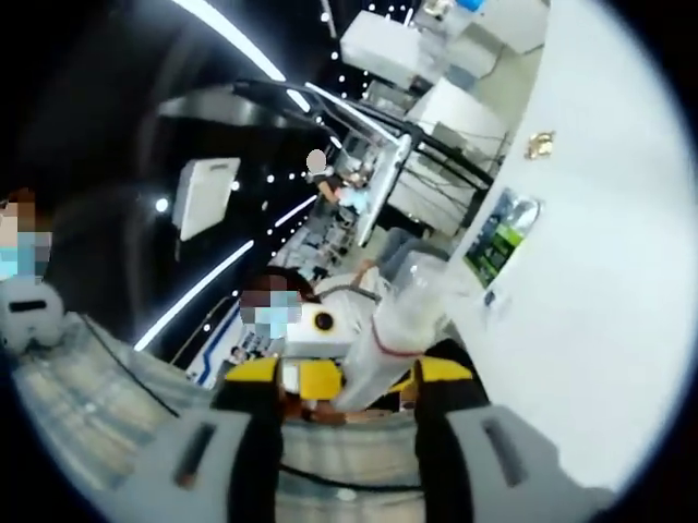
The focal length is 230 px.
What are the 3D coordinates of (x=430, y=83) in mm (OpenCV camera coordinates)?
(1434, -3095, 2938)

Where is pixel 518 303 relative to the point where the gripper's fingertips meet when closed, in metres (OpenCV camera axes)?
(0.197, -0.001, 0.092)

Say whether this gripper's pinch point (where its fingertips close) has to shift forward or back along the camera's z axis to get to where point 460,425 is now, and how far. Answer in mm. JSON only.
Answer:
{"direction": "back", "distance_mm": 75}

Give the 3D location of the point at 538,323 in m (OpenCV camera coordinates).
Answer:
(0.207, 0.070, 0.178)

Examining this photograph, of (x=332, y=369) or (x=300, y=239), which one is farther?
(x=300, y=239)

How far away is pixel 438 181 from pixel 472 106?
29.12 inches

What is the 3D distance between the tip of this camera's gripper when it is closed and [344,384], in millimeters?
27

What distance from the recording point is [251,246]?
191.56 inches

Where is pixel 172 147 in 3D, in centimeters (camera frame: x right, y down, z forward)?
(-174.6, -111.2, 156.3)

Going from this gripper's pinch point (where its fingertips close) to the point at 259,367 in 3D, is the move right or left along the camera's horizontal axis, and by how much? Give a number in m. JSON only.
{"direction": "left", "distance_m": 0.055}

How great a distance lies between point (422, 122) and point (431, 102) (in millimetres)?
193

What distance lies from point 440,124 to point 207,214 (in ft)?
8.715

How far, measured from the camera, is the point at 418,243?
1.384m

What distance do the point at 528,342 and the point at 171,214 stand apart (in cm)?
299.5

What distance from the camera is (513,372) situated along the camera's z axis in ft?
0.588

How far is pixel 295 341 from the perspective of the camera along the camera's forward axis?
228mm

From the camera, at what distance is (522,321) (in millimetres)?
201

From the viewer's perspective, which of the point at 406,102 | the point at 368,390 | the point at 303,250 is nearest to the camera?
the point at 368,390

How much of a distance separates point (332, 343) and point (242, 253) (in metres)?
4.810

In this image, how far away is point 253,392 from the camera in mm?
75

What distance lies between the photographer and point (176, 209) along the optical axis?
193.7 centimetres

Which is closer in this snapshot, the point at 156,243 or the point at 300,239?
the point at 156,243

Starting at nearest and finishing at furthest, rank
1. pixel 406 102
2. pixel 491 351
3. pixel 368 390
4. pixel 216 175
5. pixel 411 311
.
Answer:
pixel 411 311
pixel 368 390
pixel 491 351
pixel 216 175
pixel 406 102

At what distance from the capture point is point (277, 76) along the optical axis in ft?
6.868

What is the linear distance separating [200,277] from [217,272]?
1.139ft

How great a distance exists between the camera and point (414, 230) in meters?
2.184
